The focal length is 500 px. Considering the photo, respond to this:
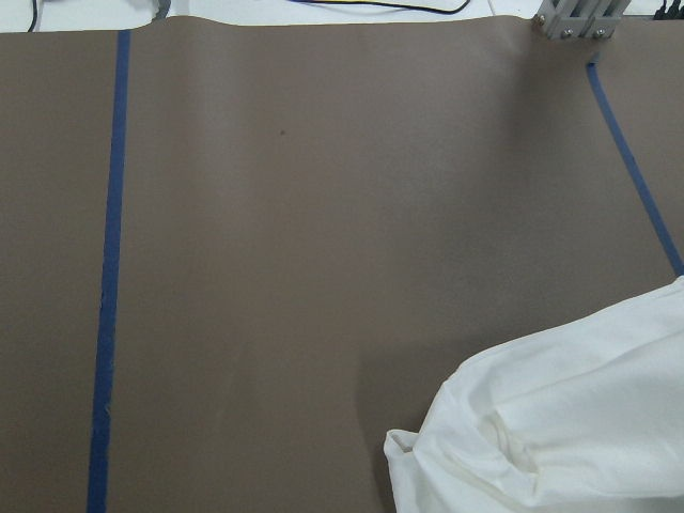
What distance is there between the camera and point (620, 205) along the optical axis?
38.2 centimetres

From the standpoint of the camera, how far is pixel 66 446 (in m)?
0.276

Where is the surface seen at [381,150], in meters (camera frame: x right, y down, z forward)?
(0.030, -0.084, 0.384)

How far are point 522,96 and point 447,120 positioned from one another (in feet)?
0.244

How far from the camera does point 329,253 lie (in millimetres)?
341

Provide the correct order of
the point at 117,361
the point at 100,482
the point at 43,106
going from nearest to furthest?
the point at 100,482
the point at 117,361
the point at 43,106

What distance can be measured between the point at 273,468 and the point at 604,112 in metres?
0.385

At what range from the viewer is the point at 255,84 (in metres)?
0.400

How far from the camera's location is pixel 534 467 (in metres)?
0.289

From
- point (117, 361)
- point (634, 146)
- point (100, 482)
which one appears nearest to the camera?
point (100, 482)

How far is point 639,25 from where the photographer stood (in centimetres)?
47.6

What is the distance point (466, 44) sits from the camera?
17.42 inches

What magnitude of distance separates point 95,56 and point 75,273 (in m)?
0.191

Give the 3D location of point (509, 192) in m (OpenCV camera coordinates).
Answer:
(0.127, -0.051, 0.378)

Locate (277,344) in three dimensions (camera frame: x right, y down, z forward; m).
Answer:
(-0.041, 0.053, 0.311)

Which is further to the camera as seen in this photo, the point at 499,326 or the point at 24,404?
the point at 499,326

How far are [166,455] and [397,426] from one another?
0.436 feet

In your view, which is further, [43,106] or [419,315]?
[43,106]

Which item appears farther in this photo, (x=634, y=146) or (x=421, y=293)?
(x=634, y=146)

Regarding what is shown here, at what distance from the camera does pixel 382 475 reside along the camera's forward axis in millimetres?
284

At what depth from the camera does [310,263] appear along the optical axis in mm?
337

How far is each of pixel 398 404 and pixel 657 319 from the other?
0.631 ft

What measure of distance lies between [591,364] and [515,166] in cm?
15.9
